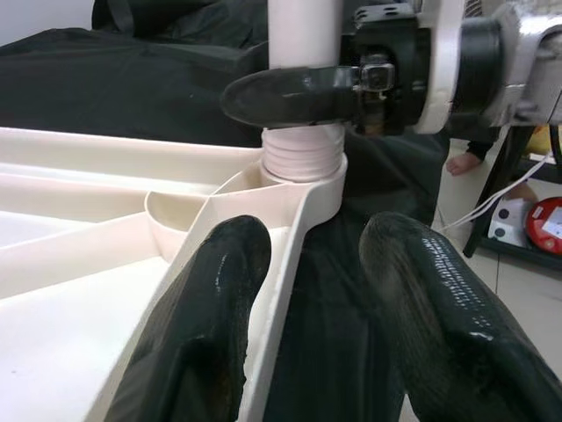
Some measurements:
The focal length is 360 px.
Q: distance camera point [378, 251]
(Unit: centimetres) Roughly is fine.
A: 9 centimetres
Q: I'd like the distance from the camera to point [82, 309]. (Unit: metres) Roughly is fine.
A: 0.18 metres
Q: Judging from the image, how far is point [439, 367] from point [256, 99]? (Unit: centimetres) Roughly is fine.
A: 15 centimetres
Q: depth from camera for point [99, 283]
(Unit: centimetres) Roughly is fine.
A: 19 centimetres
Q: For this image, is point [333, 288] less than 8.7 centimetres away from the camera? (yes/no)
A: No
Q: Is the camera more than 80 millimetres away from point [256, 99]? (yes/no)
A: Yes
